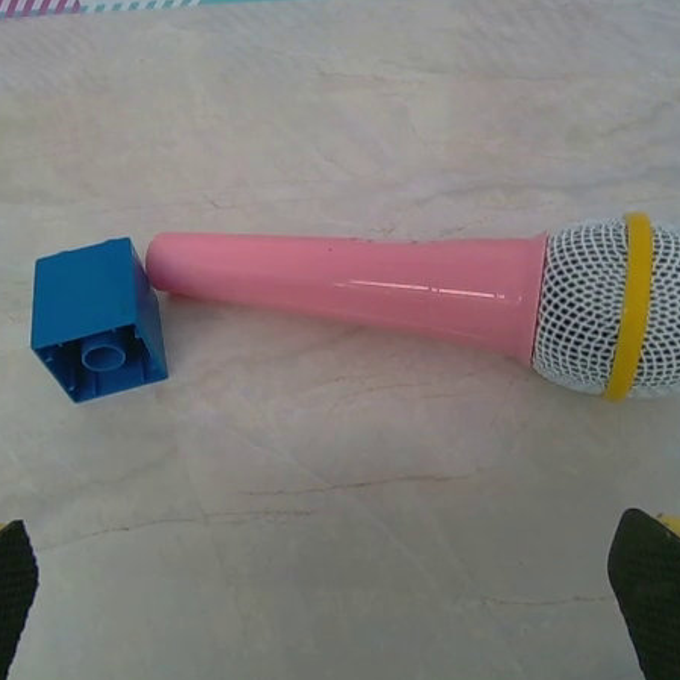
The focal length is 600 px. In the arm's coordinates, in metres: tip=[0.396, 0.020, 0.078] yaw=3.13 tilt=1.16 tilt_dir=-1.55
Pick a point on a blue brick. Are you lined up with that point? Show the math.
Blue brick: at (99, 317)
Spot straight below the gripper: (344, 648)
Offset right in the picture ≈ -0.069 m
Offset up in the picture ≈ 0.082 m
Picture right, in the arm's axes = (cos(yaw), sin(yaw)) = (cos(3.13), sin(3.13)) = (-1.000, 0.012)
Picture up, in the arm's axes = (-sin(yaw), cos(yaw)) = (-0.012, -1.000)
Move = offset right × picture right + offset up × picture up = -0.069 × (-1.000, 0.012) + 0.082 × (-0.012, -1.000) = (0.068, -0.083) m
New position = tip + move = (0.396, 0.020) + (0.068, -0.083) = (0.464, -0.063) m
Distance to move = √(0.068² + (-0.083)²) = 0.107 m
Lined up (within 0.02 m)? 0.107 ≥ 0.02, so no
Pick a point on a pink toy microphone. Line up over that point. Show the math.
Pink toy microphone: at (415, 290)
Spot straight below the gripper: (344, 648)
Offset right in the picture ≈ 0.025 m
Offset up in the picture ≈ 0.089 m
Picture right, in the arm's axes = (cos(yaw), sin(yaw)) = (cos(3.13), sin(3.13)) = (-1.000, 0.012)
Picture up, in the arm's axes = (-sin(yaw), cos(yaw)) = (-0.012, -1.000)
Move = offset right × picture right + offset up × picture up = 0.025 × (-1.000, 0.012) + 0.089 × (-0.012, -1.000) = (-0.026, -0.089) m
New position = tip + move = (0.396, 0.020) + (-0.026, -0.089) = (0.370, -0.069) m
Distance to move = √((-0.026)² + (-0.089)²) = 0.093 m
Already lined up (within 0.02 m)? 0.093 ≥ 0.02, so no
